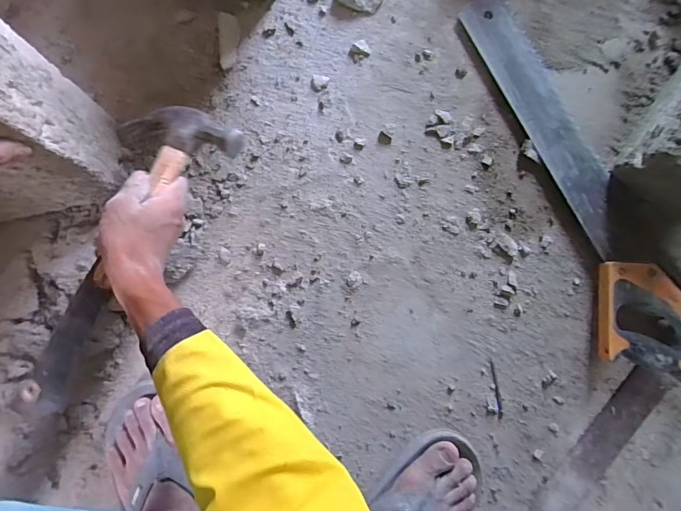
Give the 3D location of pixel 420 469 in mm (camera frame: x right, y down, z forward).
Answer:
(94, 252, 499)

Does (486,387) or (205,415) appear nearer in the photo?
(205,415)

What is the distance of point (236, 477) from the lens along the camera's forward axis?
0.300 metres

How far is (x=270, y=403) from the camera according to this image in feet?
1.114

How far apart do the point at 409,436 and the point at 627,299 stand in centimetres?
31.0

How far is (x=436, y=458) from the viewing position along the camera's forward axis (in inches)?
19.78

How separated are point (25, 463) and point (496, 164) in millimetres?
689

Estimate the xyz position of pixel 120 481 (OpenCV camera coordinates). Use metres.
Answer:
(-0.255, 0.262, 0.495)

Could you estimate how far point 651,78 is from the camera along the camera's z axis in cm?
53.4

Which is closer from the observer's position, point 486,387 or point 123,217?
point 123,217

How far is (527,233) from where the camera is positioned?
1.728 feet

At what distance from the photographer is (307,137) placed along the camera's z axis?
529 millimetres

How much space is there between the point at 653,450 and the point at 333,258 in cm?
45.7

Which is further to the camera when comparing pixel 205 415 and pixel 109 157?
pixel 109 157

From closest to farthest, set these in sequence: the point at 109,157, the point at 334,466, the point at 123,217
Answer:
the point at 334,466, the point at 123,217, the point at 109,157

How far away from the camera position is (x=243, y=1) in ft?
1.713

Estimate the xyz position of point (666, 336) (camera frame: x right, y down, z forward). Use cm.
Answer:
(38.9, 9.6, 49.8)

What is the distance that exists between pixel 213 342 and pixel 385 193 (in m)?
0.282

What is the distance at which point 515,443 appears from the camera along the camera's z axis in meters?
0.528

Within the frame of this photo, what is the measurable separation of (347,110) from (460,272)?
24.9cm

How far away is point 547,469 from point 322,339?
324mm

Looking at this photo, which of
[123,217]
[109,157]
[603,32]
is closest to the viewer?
[123,217]

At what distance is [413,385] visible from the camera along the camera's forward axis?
0.529m
